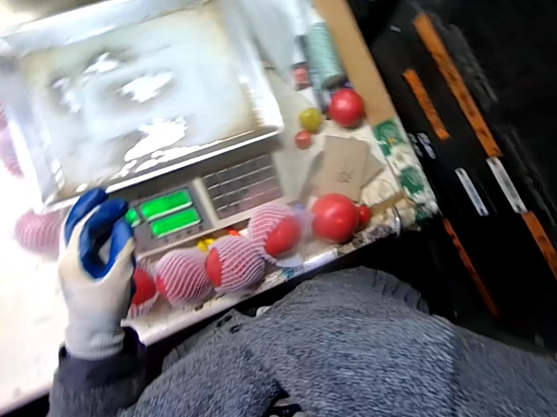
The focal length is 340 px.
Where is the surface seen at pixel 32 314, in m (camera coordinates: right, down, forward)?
(-0.395, 0.171, 0.546)

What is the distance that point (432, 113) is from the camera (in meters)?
0.55

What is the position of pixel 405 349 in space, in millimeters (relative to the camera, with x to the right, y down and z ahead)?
(76, 85, 204)

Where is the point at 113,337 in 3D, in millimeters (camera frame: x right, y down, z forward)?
(-173, 136, 356)

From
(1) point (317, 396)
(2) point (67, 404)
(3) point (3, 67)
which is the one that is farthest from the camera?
(3) point (3, 67)

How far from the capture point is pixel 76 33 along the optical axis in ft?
1.61

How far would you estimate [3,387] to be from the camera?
529mm

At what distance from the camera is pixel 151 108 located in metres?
0.49

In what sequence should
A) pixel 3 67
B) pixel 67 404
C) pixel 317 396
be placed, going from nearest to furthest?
pixel 317 396
pixel 67 404
pixel 3 67

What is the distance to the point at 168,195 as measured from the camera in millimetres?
519

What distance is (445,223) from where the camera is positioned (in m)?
0.66

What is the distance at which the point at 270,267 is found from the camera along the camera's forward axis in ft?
1.87

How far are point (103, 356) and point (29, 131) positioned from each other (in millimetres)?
335

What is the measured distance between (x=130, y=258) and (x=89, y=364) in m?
0.11

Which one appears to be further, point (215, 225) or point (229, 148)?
point (215, 225)

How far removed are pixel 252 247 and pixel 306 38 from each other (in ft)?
1.24

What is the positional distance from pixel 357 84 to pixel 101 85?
0.42 meters

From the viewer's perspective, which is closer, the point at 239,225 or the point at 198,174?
the point at 198,174

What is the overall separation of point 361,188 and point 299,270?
0.18 meters

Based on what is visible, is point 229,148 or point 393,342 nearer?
point 393,342

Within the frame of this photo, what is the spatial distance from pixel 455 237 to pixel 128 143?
59.8 cm

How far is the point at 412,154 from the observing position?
610 mm

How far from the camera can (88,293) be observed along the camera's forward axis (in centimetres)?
33.2
